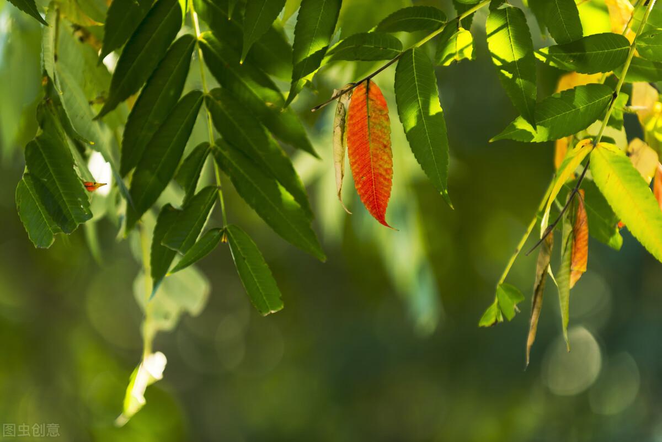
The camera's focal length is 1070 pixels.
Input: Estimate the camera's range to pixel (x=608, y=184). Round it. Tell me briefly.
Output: Estimated at 21 in.
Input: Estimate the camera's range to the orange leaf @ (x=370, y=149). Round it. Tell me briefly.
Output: Estimated at 21 in.
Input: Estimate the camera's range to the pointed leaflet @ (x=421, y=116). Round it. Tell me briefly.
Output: Estimated at 21 in.
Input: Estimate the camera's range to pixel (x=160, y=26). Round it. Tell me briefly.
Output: Estimated at 24 in.
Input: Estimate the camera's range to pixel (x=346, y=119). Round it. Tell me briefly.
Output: Estimated at 22 in.
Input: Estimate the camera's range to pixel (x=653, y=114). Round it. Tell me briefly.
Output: Estimated at 25 in.
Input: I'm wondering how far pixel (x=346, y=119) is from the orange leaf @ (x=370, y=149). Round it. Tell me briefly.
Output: Somewhere around 1 in.
